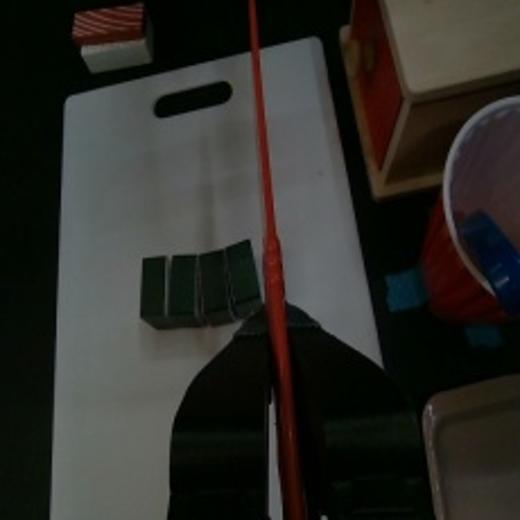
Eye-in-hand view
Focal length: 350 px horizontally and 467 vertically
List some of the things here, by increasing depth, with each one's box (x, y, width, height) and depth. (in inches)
- green block: [226, 240, 36, 79], 10.8 in
- green block: [199, 251, 36, 75], 10.8 in
- green block: [167, 255, 34, 73], 11.0 in
- green block: [140, 255, 32, 75], 11.5 in
- red and white block: [72, 2, 79, 70], 14.5 in

